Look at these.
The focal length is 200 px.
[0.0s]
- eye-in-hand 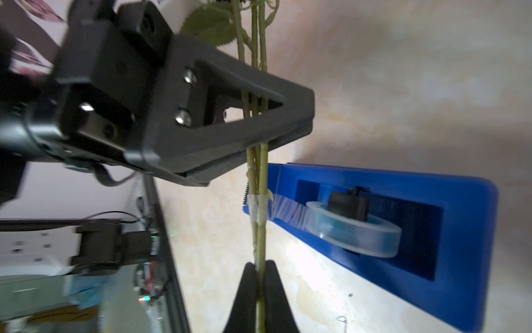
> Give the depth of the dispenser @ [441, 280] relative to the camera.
8.5 cm
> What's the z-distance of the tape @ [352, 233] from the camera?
10.0 cm
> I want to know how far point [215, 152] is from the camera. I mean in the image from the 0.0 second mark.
9.7 cm
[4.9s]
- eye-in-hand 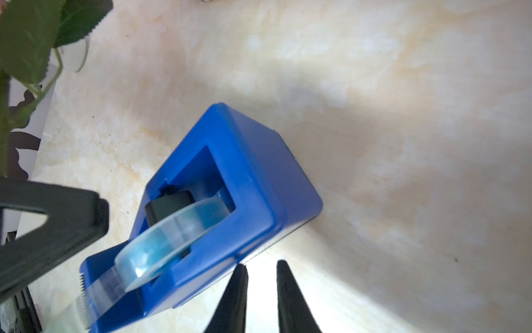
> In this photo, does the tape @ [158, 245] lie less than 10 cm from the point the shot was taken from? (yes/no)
yes
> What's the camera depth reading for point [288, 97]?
14.3 cm
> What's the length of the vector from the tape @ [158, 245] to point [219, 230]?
2.4 cm
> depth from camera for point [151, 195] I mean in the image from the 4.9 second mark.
10.1 cm
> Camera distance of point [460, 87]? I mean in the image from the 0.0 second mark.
13.9 cm
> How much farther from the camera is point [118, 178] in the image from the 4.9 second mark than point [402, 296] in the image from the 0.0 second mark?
14.7 cm
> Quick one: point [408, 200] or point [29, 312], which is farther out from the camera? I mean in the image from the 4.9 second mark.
point [29, 312]
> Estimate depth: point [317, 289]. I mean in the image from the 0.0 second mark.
18.9 cm
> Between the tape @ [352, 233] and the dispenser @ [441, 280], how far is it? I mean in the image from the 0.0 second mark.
3.7 cm
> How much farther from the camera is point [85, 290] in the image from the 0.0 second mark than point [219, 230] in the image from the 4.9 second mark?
55.9 cm
